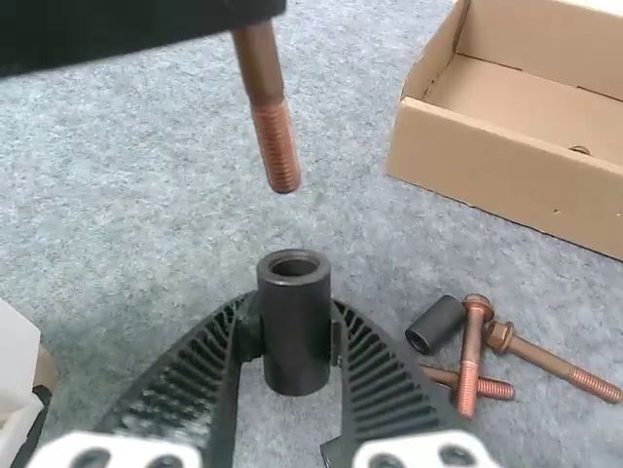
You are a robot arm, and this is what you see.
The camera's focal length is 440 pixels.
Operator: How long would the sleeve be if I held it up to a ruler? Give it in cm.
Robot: 4.2
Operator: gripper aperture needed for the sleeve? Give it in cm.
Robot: 1.8
